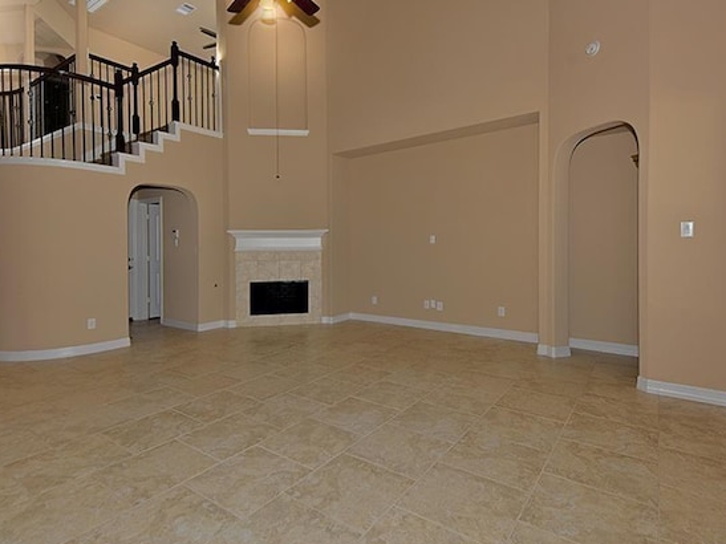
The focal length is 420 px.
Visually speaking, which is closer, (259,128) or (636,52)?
(636,52)

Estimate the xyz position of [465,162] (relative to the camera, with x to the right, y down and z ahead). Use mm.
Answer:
(1508, -1628, 6356)

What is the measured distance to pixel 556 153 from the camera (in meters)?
4.92

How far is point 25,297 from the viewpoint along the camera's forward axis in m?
4.61

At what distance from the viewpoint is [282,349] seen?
537 centimetres

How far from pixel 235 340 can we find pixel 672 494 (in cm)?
497

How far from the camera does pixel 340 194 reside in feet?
24.4

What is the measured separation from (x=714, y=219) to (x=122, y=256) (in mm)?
6315

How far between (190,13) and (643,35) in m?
7.94

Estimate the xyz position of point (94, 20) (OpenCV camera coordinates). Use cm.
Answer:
(-549, -514, 834)

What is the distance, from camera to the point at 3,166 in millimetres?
4528

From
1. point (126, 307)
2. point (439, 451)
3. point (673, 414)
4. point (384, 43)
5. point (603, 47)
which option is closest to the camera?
point (439, 451)

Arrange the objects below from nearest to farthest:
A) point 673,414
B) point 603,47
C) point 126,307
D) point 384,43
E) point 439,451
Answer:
point 439,451 → point 673,414 → point 603,47 → point 126,307 → point 384,43

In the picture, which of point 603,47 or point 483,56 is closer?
point 603,47

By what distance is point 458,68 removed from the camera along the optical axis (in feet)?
18.8

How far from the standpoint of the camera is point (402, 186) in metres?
7.04

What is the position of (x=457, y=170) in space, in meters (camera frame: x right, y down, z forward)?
(1.41, -1.53, 6.44)

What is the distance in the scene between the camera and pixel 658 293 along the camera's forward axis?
12.7 feet

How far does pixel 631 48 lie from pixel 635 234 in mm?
2114

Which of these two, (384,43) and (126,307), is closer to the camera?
(126,307)

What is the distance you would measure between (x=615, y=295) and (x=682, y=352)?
167 cm

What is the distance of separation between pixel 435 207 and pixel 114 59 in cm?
797

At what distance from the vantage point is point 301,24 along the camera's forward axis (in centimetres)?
708
